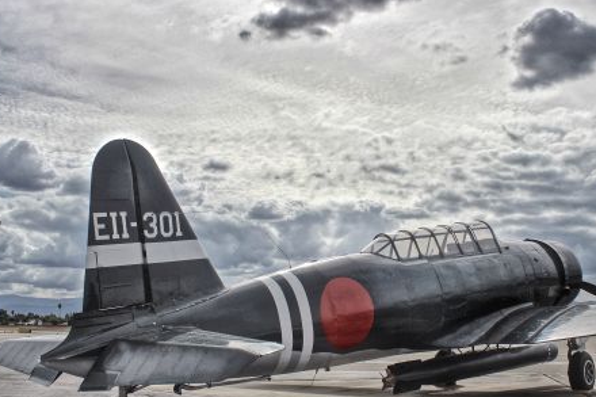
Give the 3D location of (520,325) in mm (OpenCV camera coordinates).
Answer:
(4313, 2470, 14956)

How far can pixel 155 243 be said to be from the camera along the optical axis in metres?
11.4

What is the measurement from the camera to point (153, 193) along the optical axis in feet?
38.4

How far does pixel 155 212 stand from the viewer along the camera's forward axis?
11.6m

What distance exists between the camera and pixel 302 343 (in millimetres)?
12080

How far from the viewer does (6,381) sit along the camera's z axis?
20561 millimetres

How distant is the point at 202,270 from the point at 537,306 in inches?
342

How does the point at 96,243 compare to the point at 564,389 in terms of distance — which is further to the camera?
the point at 564,389

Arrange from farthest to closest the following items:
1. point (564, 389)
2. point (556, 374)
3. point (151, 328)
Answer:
point (556, 374), point (564, 389), point (151, 328)

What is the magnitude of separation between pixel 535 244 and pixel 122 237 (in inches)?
413

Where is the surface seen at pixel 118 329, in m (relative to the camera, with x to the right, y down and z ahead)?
(-2.39, 1.76, 10.66)

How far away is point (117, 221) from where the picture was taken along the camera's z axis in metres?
11.2

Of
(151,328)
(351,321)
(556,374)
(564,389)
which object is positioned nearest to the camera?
(151,328)

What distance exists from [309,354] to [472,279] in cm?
484

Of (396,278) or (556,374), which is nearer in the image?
(396,278)

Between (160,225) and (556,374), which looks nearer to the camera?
(160,225)

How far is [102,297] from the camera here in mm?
10820

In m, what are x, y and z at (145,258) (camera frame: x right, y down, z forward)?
(-2.16, 0.85, 11.29)

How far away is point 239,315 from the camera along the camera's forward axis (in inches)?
453

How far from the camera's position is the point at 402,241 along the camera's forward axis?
15106mm

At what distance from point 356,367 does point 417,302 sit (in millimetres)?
10076

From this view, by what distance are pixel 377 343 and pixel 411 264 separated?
1.99m

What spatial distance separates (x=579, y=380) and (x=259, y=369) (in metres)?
7.15
